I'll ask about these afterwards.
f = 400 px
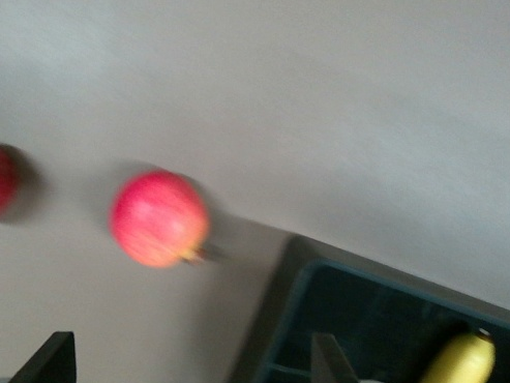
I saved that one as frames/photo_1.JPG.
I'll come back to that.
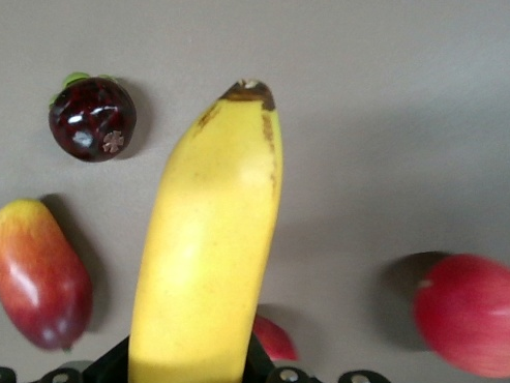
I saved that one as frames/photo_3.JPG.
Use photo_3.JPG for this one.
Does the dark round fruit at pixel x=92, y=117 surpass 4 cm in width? yes
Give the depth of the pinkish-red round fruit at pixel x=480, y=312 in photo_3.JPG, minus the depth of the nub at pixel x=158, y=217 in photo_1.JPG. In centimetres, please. -6.0 cm
